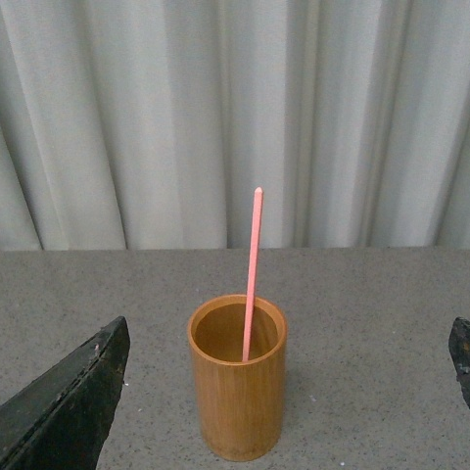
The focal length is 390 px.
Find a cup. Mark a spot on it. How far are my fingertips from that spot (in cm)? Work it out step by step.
Where the fingertips would meet: at (280, 327), depth ≈ 10.0 cm
Cup: at (240, 394), depth ≈ 29.8 cm
Ahead = object depth − fingertip depth = 29.8 − 10.0 = 19.8 cm
Right of the fingertips ≈ -1.5 cm
Down from the fingertips ≈ 9.6 cm
Straight-line distance = √(ahead² + right² + down²) = √(19.8² + (-1.5)² + 9.6²) = 22.1 cm
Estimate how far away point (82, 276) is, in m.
0.590
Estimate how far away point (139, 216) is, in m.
0.646
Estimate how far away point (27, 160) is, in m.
0.590
